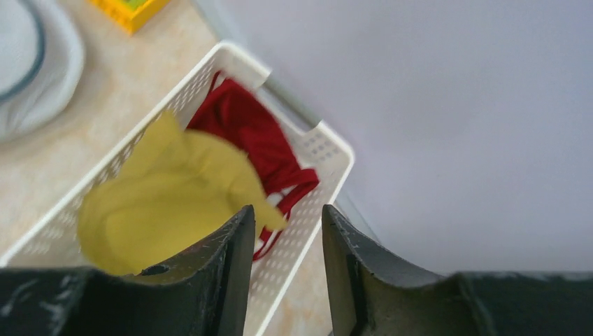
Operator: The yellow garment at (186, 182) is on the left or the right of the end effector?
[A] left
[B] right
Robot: A
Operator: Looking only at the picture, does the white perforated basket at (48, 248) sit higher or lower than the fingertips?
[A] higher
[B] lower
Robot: B
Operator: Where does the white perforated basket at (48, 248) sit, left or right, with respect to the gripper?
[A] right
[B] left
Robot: B
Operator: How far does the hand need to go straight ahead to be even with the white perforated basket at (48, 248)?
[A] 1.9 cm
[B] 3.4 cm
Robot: B
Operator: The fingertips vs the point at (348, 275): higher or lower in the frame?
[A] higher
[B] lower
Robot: A
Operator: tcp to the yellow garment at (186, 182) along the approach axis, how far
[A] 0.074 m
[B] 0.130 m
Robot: A
